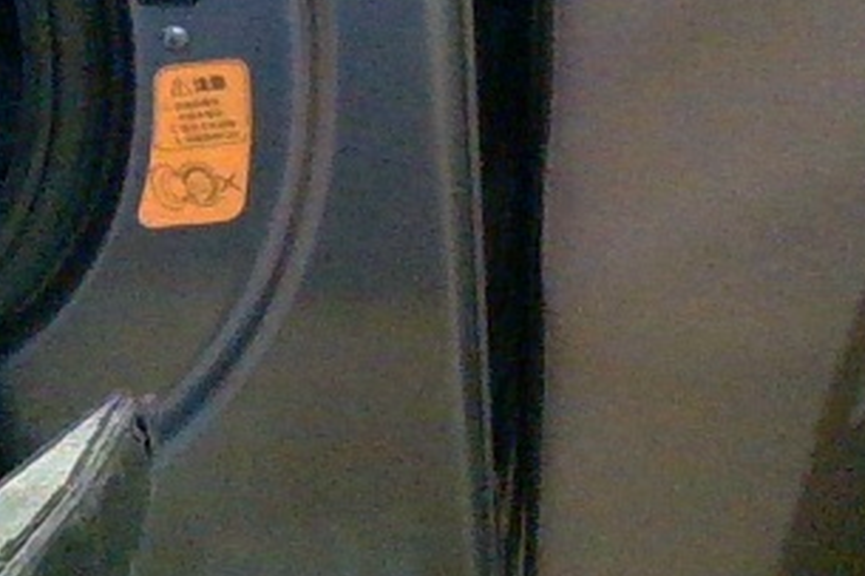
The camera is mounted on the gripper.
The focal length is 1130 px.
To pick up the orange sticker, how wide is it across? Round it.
3 cm
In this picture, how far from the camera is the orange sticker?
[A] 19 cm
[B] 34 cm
B
